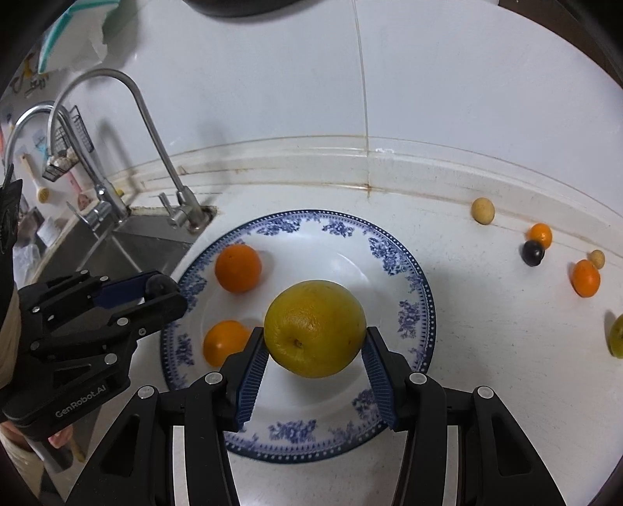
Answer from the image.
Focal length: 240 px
If the yellow-green fruit @ 314,324's image x-coordinate (increasing rightward) were mistakenly reported using the tap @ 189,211's, would the value be too small or too large?
=> Too small
Putting the tap into the spot the yellow-green fruit @ 314,324 currently occupies means moving it which way in the image, left or right?
=> Right
